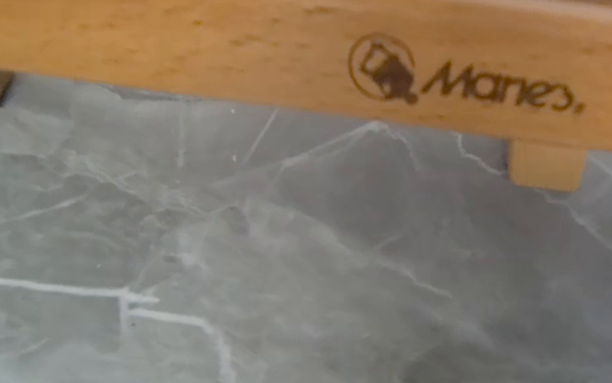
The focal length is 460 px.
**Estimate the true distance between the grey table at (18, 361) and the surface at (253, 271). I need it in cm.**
5.9

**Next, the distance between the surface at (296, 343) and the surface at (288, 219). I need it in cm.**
3.0

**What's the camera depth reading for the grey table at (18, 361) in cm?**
12.3

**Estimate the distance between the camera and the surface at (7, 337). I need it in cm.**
12.5

